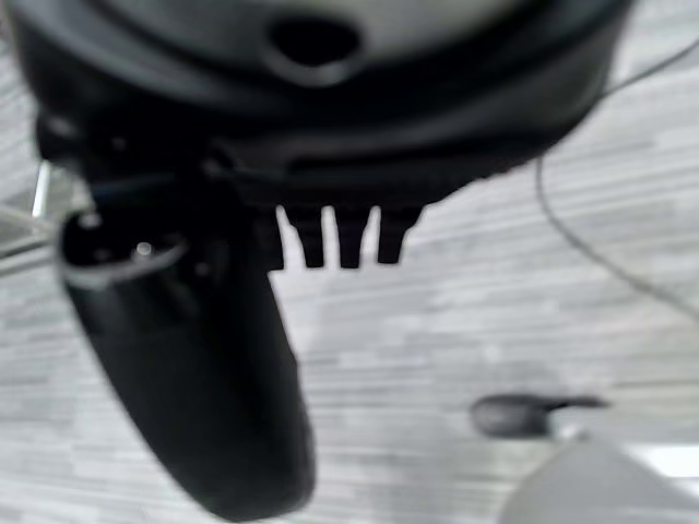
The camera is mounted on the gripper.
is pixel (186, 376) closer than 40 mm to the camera no
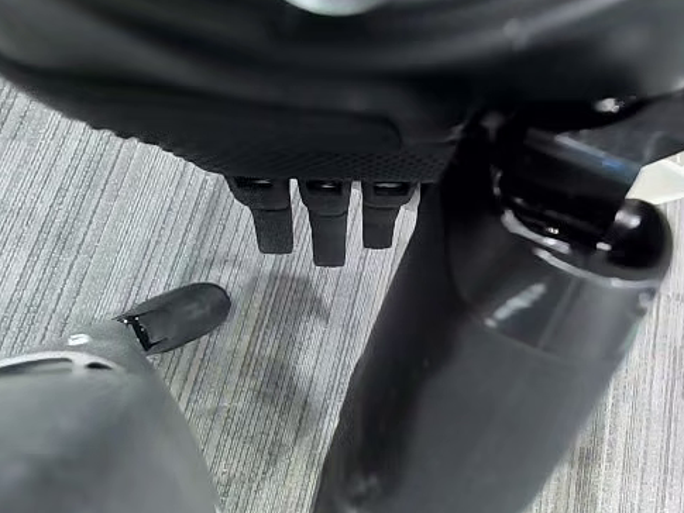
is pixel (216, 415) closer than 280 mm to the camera no
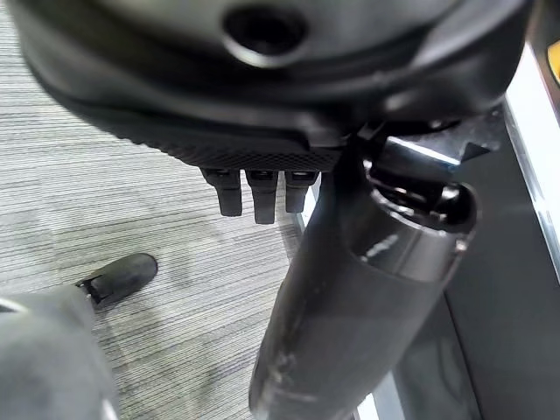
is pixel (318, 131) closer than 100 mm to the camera yes
